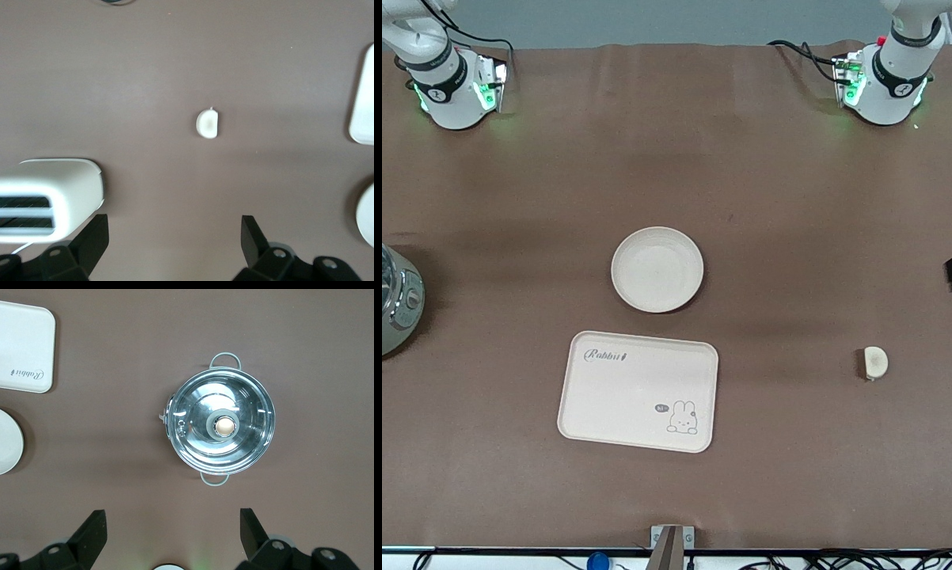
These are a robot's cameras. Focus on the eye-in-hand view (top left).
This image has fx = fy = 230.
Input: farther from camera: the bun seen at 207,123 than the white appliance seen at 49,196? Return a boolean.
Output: True
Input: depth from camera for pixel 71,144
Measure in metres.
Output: 0.561 metres.
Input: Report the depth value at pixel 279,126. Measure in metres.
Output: 0.524 metres.
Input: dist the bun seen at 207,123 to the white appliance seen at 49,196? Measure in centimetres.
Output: 34.9 centimetres.
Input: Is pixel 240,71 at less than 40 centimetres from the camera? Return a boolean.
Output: False
